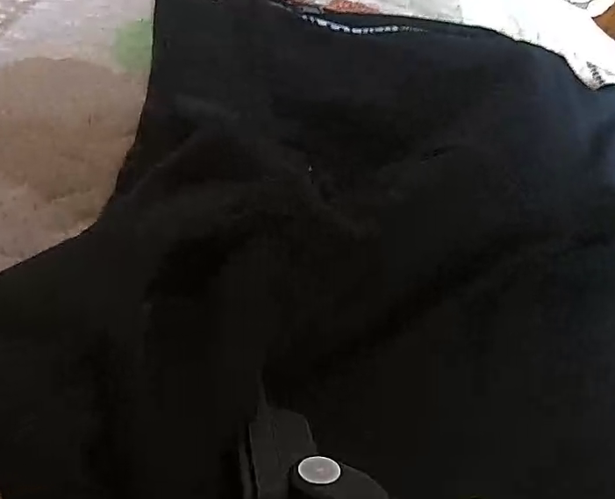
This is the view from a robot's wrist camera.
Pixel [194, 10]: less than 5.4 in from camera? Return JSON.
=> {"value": false}
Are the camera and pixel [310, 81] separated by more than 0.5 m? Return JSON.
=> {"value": false}
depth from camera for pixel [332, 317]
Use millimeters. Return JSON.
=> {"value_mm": 162}
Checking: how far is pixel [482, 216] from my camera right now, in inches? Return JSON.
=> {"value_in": 8.2}
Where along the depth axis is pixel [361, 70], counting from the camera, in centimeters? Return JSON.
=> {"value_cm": 25.2}
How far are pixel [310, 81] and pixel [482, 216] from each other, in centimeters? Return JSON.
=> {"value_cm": 9.6}
